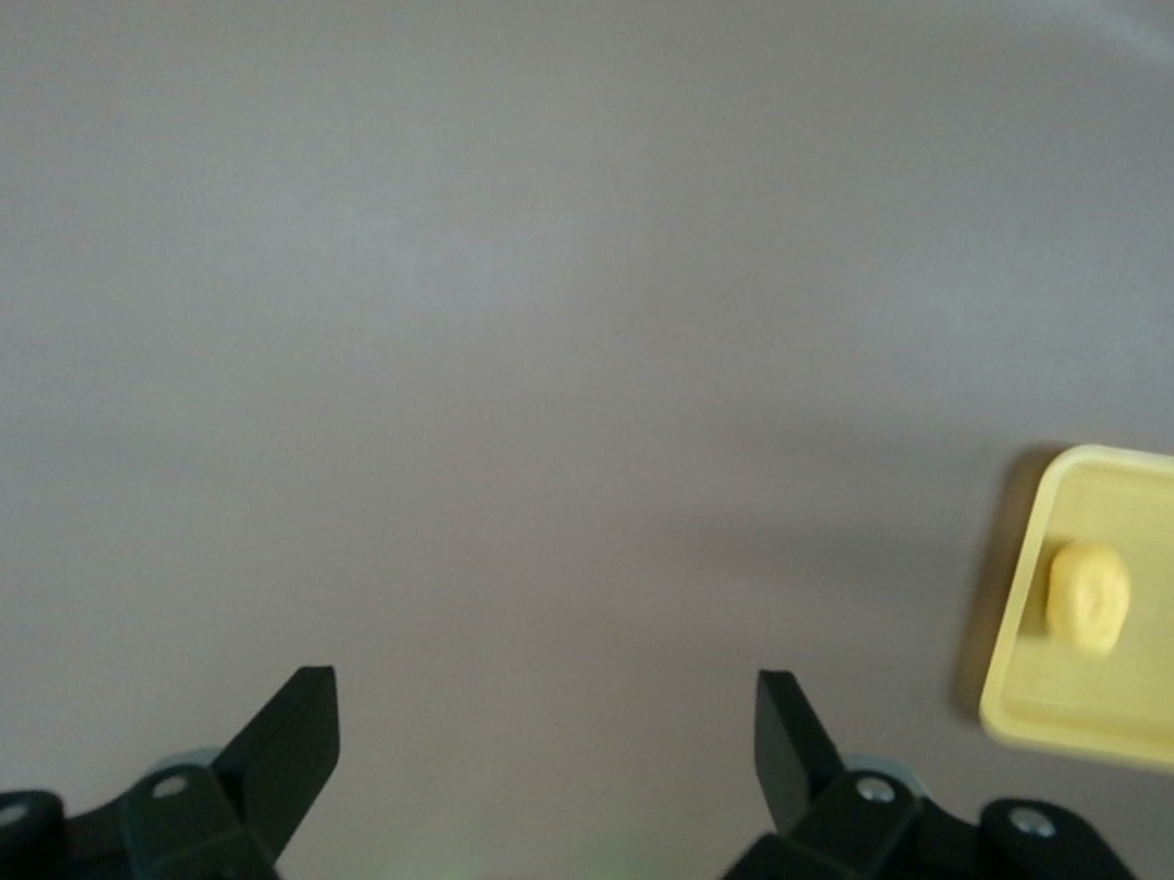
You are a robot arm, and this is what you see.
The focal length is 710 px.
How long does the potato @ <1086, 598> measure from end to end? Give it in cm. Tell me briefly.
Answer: 9.3 centimetres, roughly.
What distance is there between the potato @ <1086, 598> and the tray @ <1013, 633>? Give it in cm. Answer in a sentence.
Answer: It comes to 6.3 centimetres.
